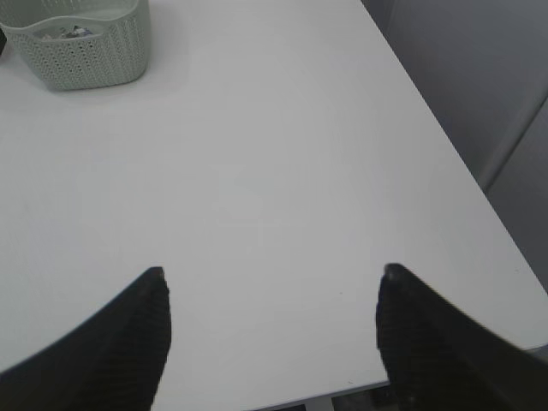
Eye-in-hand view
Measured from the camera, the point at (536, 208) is 58.0 centimeters away.
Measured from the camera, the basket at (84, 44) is 45.4 centimeters away.
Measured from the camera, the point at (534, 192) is 57.7 centimeters away.
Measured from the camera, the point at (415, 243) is 38.7 centimeters away.
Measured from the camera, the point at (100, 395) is 7.5 centimeters away.
